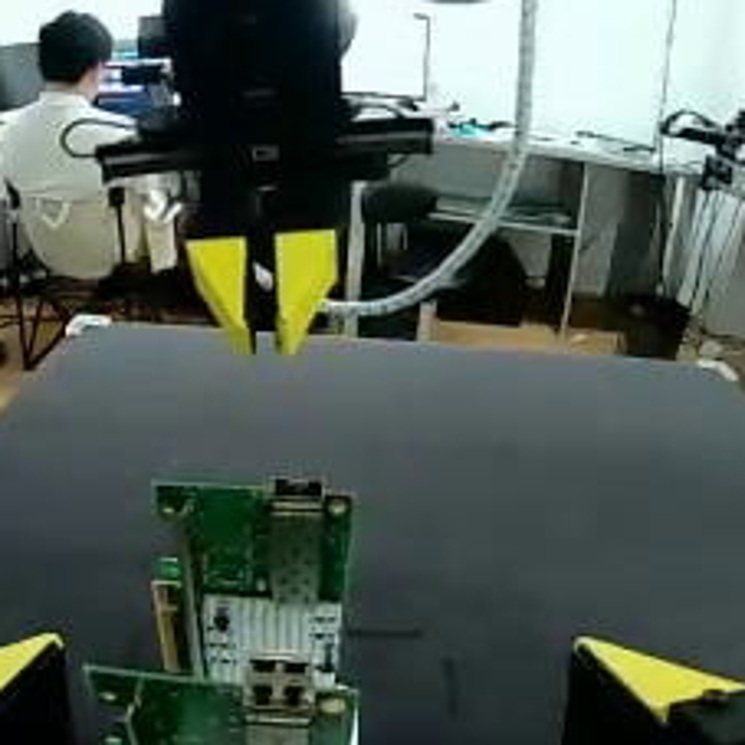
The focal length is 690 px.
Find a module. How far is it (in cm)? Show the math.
Pixel: (251, 592)
Edge pixels: (155, 582), (346, 582)
Size in the image = 346 − 155 = 191 px
Actual size ≈ 6.5 cm
Distance from the camera = focal length × actual size ÷ size in the image = 690 × 6.5 ÷ 191 = 23.5 cm
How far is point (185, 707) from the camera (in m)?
0.153
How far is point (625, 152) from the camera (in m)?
2.333
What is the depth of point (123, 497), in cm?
44.6
